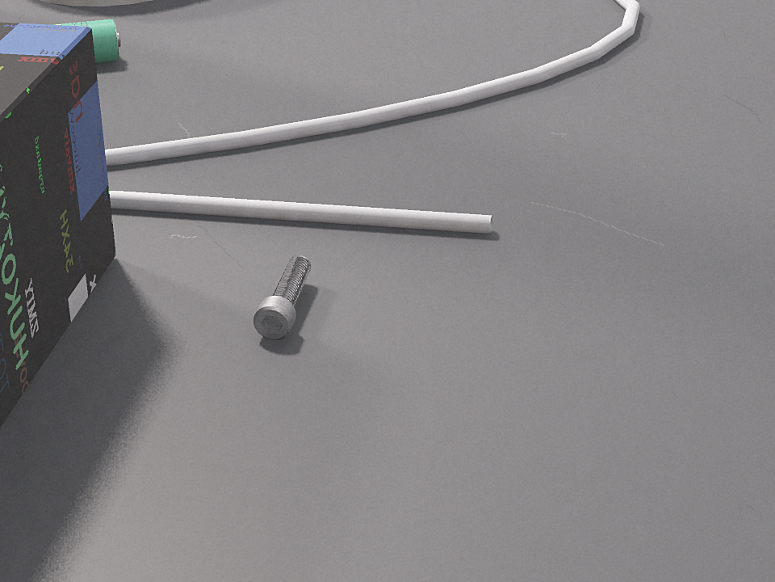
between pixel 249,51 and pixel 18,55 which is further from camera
pixel 249,51
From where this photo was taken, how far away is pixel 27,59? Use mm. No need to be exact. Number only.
343
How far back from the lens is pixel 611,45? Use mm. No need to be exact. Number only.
524
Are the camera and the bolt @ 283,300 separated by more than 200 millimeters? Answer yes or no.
yes
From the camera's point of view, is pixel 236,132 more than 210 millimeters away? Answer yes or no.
yes
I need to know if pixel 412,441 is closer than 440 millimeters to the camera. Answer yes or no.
yes
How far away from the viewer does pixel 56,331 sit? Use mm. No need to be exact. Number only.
354
